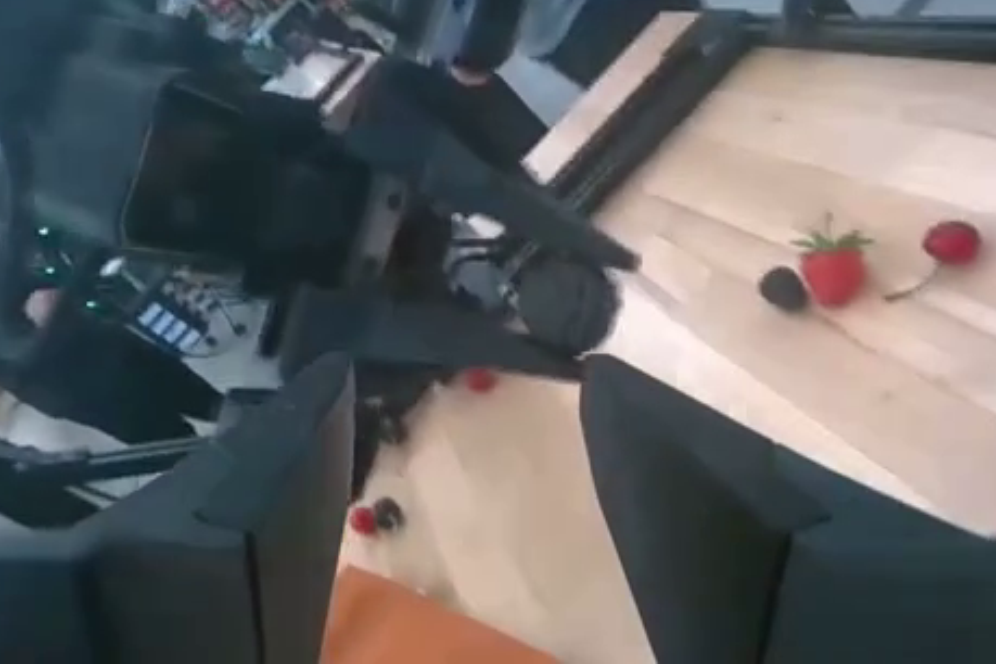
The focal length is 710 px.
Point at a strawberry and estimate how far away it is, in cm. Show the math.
Pixel: (834, 259)
Edge pixels: (805, 284), (866, 239)
Span in pixels = √((866 − 805)² + (284 − 239)²) = 76 px
Physical span ≈ 4.0 cm
Depth = focal length × physical span / span in pixels = 710 × 4.0 / 76 = 37.4 cm
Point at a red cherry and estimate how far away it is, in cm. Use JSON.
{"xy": [953, 237], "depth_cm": 35.9}
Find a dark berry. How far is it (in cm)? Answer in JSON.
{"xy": [780, 285], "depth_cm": 42.1}
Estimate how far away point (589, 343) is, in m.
0.160
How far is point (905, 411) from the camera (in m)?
0.338
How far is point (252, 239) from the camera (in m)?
0.200
